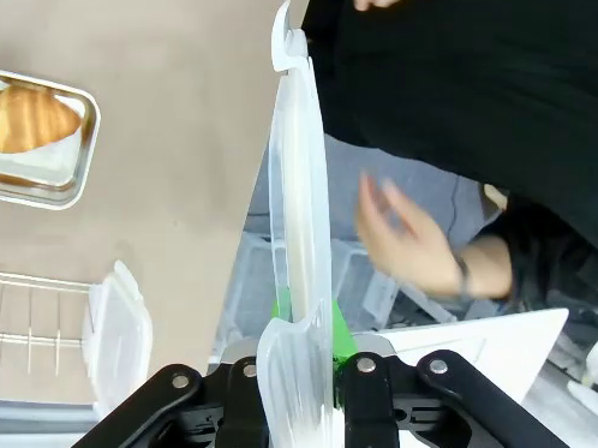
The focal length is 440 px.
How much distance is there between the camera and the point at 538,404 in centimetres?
234.7

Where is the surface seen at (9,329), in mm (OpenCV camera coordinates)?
(-383, 142, 479)

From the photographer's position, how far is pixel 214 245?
1.914 feet

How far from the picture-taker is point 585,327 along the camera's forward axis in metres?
2.397

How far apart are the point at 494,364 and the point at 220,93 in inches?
44.06

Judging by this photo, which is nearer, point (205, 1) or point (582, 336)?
point (205, 1)

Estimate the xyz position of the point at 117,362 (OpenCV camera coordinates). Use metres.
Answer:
(-0.212, 0.162, 0.464)

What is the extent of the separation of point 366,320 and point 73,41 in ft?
6.141

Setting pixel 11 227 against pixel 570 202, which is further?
pixel 11 227

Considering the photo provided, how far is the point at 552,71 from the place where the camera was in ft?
1.194

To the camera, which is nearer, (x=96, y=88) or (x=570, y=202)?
(x=570, y=202)

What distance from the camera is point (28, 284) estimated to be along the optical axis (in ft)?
1.555

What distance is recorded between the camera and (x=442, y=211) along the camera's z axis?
208.0cm

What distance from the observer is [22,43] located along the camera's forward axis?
376mm

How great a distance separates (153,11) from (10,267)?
0.350 metres

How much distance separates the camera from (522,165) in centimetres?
42.9

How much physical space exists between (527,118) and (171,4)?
1.339ft
